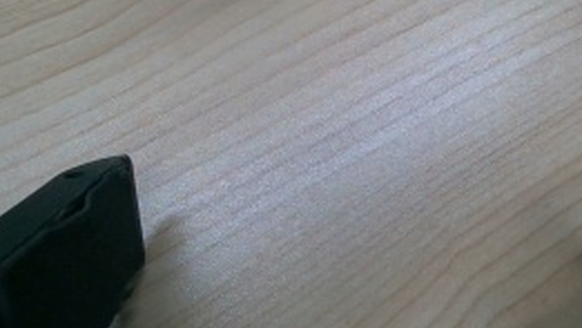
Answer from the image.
- I need the actual distance from the surface at (206, 85) to the surface at (157, 295), not the on-screen one. Use mm. A rough figure will do.
- Roughly 49 millimetres in a straight line.
- Tell me the distance from the viewpoint to the surface at (157, 295). Use mm. A rough figure will do.
- Close to 96 millimetres.
- what is distance between the surface at (569, 50) and the surface at (406, 143)
Use mm. A rough figure will do.
- Close to 50 millimetres.
- Can you tell how far the surface at (284, 257) is from the camera? Use mm. A rough figure will do.
- Approximately 98 millimetres.
- Looking at this photo, is the surface at (206, 85) or the surface at (291, 295) farther from where the picture was taken?
- The surface at (206, 85), by depth.
- Please tell me the depth of the surface at (406, 143) as seen from the camera. Use mm. A rough figure will do.
- Estimated at 107 millimetres.
- I'm checking: the surface at (480, 43) further than 300 millimetres from the camera? (Y/N)
- N
- What depth would a depth sensor at the camera report for the surface at (569, 50)? Use mm. A rough figure will do.
- Its depth is about 115 millimetres.
